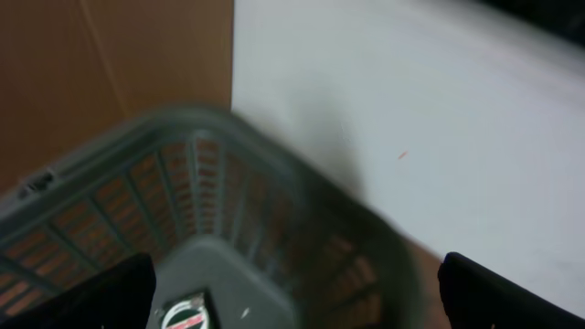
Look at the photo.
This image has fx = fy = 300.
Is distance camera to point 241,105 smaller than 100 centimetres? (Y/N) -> Y
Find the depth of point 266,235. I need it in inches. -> Roughly 13.9 inches.
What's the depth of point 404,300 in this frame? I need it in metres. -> Depth: 0.239 metres.
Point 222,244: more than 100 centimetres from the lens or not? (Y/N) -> N
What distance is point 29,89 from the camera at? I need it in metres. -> Roughly 0.323 metres from the viewpoint.
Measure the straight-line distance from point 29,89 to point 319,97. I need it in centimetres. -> Around 37.8 centimetres.
